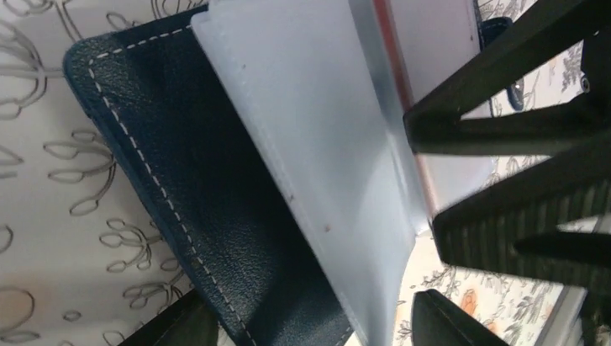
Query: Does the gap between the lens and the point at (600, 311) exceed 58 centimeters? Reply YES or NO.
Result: NO
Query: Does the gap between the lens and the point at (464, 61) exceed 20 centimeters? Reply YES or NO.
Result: NO
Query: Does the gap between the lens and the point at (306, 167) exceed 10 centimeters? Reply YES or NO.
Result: NO
